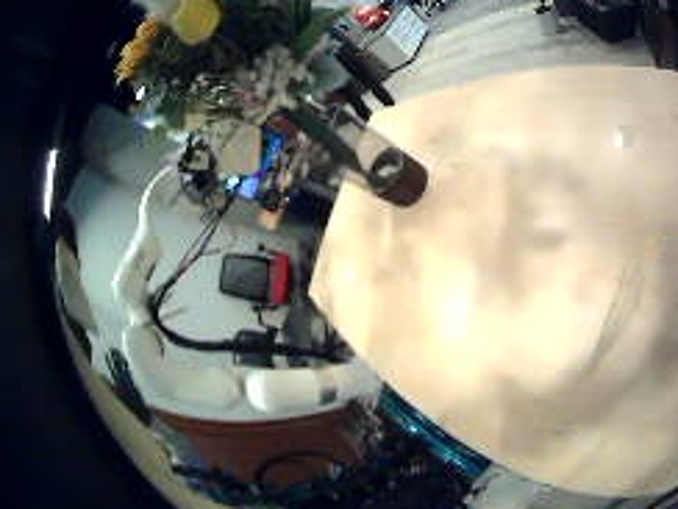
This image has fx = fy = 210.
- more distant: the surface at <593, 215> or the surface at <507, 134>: the surface at <507, 134>
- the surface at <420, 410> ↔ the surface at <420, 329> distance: 0.169 m
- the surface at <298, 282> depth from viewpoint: 2.646 m
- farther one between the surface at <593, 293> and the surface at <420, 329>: the surface at <420, 329>
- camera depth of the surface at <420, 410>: 0.346 m
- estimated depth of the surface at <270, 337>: 1.719 m
